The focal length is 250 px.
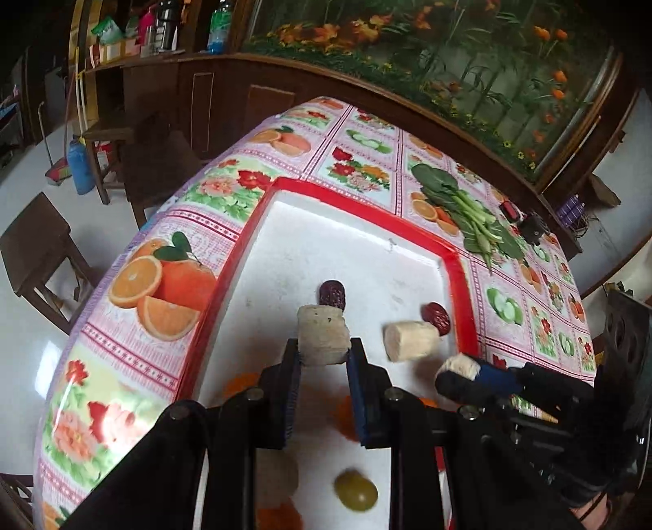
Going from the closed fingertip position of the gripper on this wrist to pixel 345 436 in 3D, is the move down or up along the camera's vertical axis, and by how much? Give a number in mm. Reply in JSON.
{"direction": "down", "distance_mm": 65}

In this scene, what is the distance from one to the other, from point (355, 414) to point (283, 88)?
125.9cm

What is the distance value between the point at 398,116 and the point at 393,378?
1155 mm

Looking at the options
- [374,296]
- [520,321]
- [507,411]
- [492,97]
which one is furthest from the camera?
[492,97]

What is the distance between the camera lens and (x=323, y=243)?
22.1 centimetres

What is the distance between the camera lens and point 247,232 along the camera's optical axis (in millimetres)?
173

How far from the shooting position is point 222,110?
0.992 m

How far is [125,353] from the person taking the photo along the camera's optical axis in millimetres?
118

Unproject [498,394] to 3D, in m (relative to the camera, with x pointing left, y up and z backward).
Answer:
(-0.104, -0.067, -0.110)

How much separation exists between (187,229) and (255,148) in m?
0.150

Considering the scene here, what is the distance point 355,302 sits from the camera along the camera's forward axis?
199 mm

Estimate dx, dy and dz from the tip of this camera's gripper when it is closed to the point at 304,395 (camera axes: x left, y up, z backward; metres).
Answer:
(0.011, -0.039, -0.018)

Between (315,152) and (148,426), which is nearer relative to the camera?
(148,426)

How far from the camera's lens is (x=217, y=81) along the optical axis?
33.15 inches

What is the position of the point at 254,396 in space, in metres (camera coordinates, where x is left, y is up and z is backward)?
(0.023, -0.039, -0.077)

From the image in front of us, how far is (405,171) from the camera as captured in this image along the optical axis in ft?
1.206

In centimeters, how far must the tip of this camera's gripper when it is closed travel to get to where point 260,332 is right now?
5.2

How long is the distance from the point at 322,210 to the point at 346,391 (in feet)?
0.529

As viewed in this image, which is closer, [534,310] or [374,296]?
[374,296]

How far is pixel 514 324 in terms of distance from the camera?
257 millimetres

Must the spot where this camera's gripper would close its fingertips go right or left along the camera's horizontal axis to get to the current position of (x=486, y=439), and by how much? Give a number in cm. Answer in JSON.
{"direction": "right", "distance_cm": 4.9}

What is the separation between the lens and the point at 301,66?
2.592 ft

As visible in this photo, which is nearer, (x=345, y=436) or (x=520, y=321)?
(x=345, y=436)

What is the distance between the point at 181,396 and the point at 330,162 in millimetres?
306

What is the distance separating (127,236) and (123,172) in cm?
48.1

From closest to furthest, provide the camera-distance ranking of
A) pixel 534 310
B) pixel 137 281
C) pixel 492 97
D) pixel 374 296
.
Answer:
pixel 137 281 < pixel 374 296 < pixel 534 310 < pixel 492 97

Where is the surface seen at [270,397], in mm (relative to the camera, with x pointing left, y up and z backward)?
(18, -40, -79)
